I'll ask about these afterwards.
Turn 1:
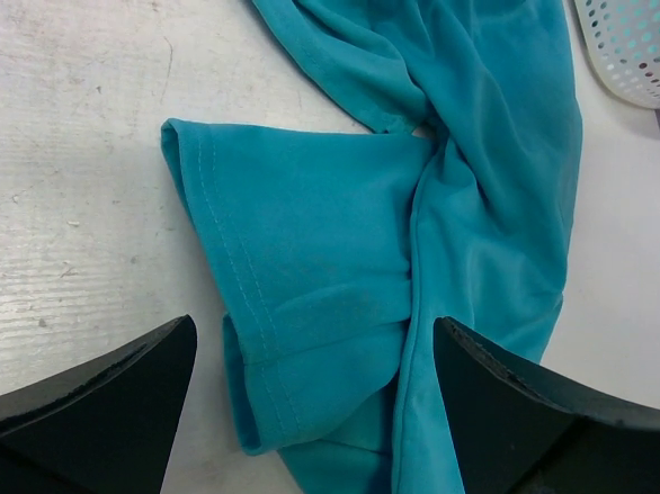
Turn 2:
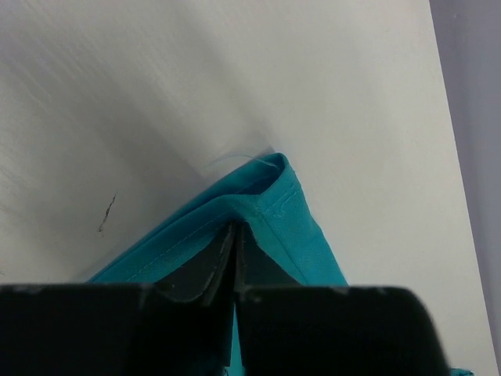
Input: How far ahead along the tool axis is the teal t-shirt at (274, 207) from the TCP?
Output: 0.010 meters along the approach axis.
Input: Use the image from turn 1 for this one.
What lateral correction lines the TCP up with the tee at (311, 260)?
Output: About 0.003 meters to the left.
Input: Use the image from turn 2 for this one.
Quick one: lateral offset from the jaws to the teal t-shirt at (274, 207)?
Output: 0.017 meters to the right, roughly.
